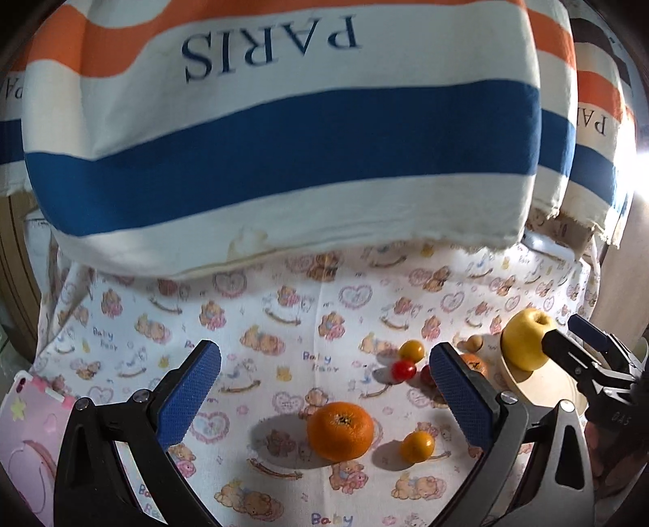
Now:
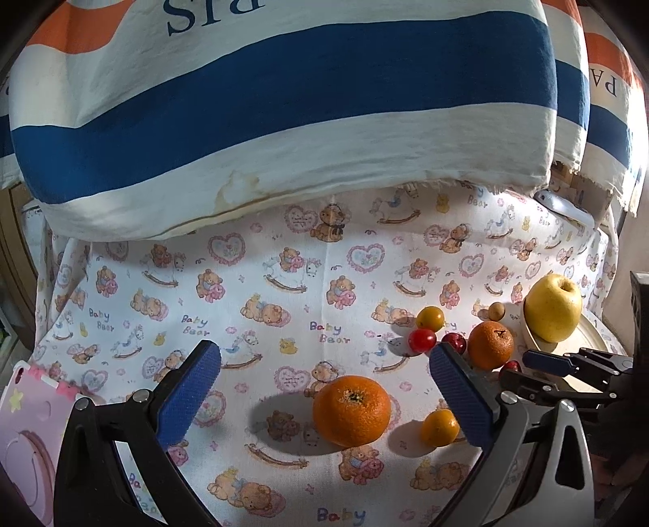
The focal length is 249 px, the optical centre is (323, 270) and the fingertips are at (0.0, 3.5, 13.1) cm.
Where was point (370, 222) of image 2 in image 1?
[361, 266]
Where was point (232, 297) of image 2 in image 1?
[233, 327]
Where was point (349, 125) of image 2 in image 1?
[345, 190]
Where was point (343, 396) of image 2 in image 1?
[334, 419]
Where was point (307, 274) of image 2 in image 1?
[302, 309]
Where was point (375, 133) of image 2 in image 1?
[368, 198]
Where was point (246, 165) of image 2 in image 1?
[255, 221]
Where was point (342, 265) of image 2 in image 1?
[333, 302]
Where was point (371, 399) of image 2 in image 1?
[357, 422]
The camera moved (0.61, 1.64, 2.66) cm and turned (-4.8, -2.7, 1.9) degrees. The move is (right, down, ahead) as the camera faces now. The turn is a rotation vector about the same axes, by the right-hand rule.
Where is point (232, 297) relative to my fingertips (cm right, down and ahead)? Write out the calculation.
Match in image 1: (233, 327)
Lens distortion: too large to triangulate
Depth by eye ~ 23.6 cm
Right of the camera ~ -9.0 cm
Down from the camera ~ 2.7 cm
Offset = (right, down, depth) - fingertips = (-9.0, 2.7, 23.6) - (0.0, 3.5, 13.1) = (-9.0, -0.8, 10.5) cm
Is that point where the fingertips would close? no
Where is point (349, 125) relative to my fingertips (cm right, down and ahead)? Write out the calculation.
Match in image 1: (345, 190)
Lens distortion: too large to triangulate
Depth by eye ~ 12.2 cm
Right of the camera ~ 1.5 cm
Down from the camera ~ -8.1 cm
Offset = (right, down, depth) - fingertips = (1.5, -8.1, 12.2) - (0.0, 3.5, 13.1) = (1.5, -11.6, -0.9) cm
Is that point where the fingertips would close? no
